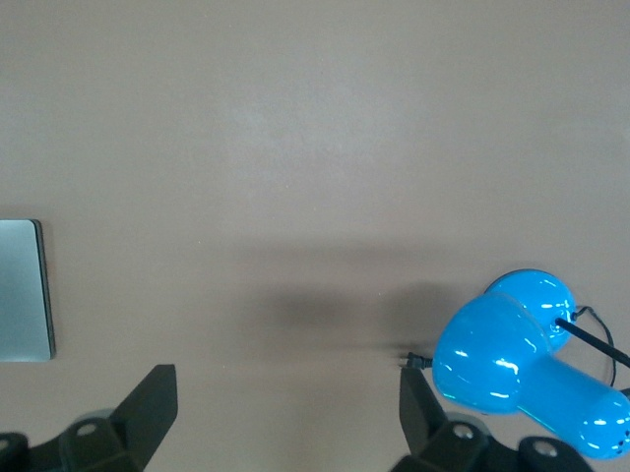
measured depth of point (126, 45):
50cm
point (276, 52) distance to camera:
50cm
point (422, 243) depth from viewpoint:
54cm
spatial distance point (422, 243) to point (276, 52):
33cm
